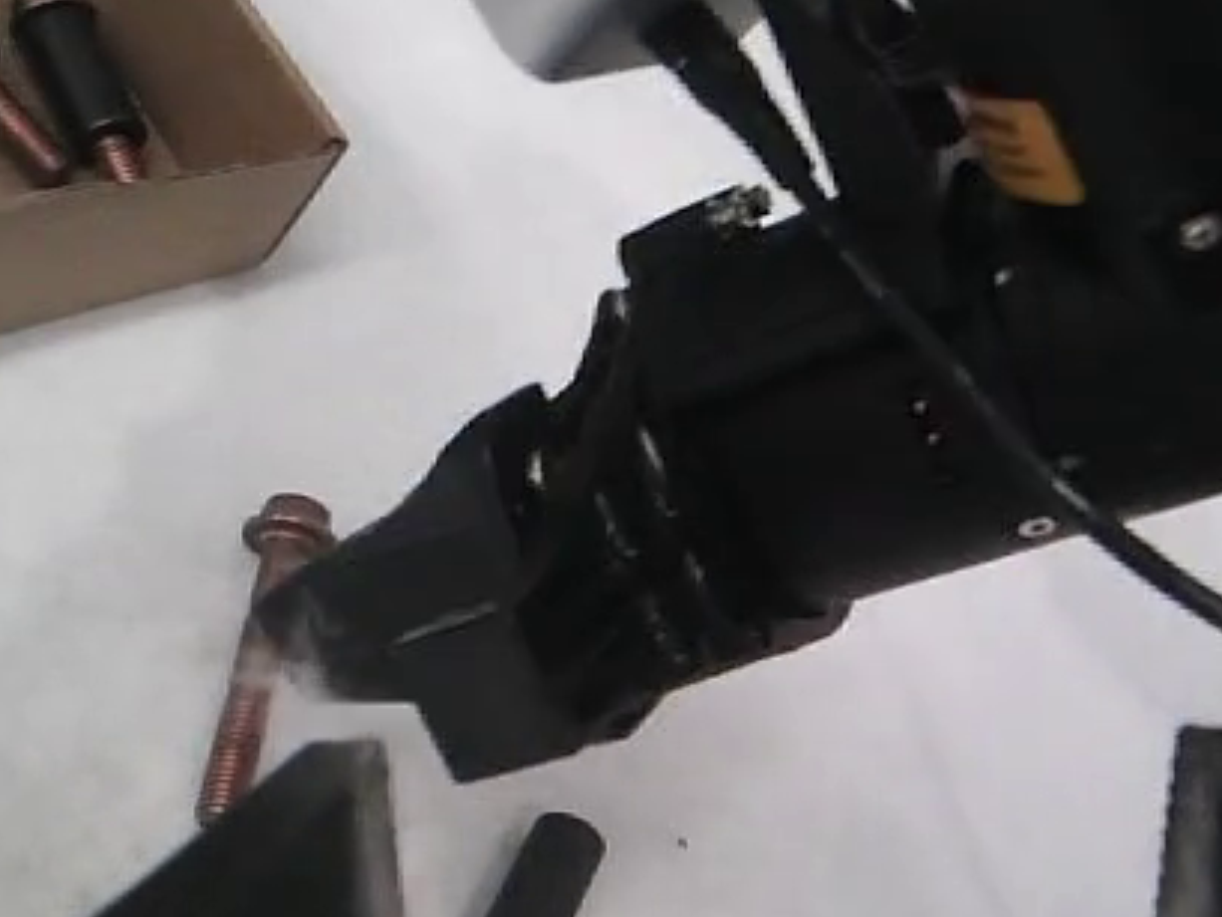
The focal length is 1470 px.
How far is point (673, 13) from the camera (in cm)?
17.7
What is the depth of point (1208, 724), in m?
0.54
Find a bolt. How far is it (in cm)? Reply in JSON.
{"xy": [288, 536], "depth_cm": 32.9}
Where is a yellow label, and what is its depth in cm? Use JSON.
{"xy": [1017, 135], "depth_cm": 16.4}
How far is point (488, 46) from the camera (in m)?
0.47
